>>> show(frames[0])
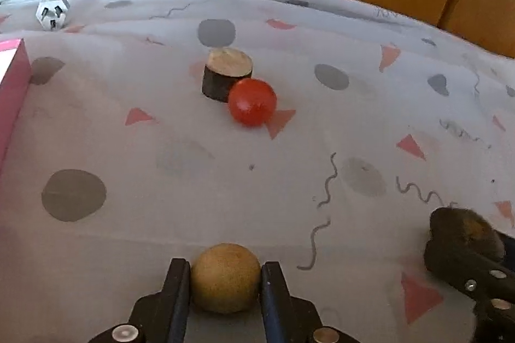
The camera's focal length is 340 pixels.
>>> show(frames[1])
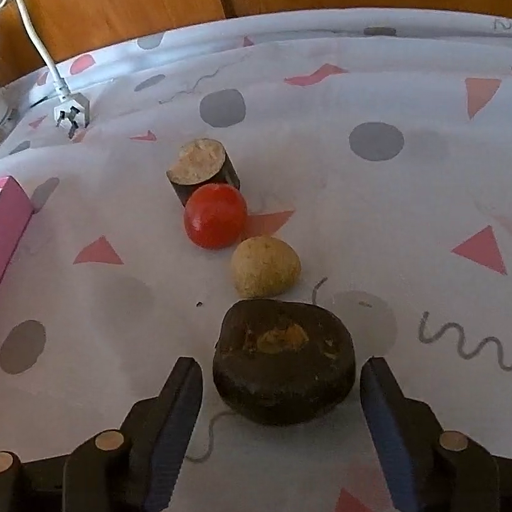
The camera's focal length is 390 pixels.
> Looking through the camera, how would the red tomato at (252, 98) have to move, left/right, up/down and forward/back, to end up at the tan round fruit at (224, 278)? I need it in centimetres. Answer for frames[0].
left by 1.6 cm; down by 8.0 cm; back by 8.1 cm
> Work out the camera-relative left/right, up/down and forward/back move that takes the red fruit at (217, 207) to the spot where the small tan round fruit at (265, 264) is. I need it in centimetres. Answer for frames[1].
right by 2.2 cm; down by 2.5 cm; back by 2.2 cm
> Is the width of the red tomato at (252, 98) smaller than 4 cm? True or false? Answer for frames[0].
true
